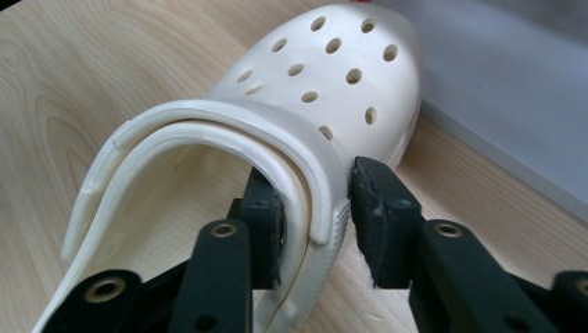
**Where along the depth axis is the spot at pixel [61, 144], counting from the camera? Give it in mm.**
Approximately 215 mm.

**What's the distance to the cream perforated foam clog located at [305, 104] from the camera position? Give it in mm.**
Approximately 100 mm.

